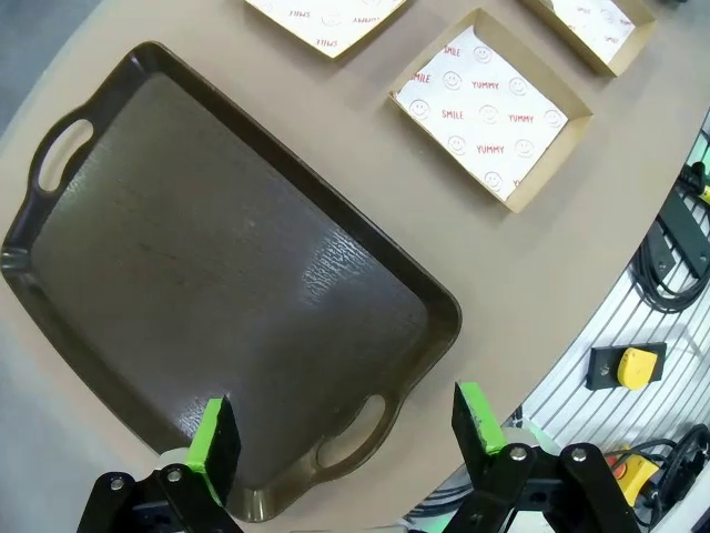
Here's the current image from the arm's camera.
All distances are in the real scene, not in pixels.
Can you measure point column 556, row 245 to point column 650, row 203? Roughly 5.3 in.
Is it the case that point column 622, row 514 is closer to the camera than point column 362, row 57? yes
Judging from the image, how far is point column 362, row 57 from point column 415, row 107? Best guess: 2.7 in.
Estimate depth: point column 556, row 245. Its depth is about 13.2 in.
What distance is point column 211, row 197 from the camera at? Approximately 12.8 in.
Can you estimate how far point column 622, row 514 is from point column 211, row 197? That's roughly 13.4 in.
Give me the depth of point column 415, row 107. The depth is 12.5 in.
